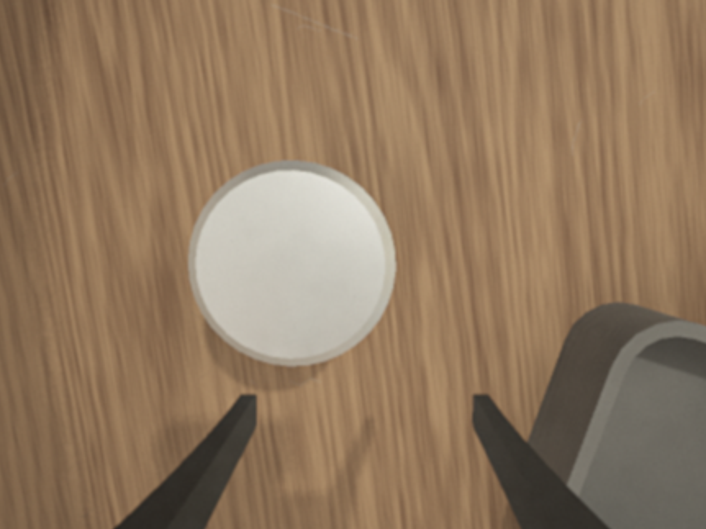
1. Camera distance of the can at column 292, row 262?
About 16.4 cm from the camera.
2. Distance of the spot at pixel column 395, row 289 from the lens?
About 27.6 cm from the camera.
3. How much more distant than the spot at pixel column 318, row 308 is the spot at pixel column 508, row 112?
10.0 cm behind.
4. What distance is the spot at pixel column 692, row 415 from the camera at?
Estimated at 27.9 cm.
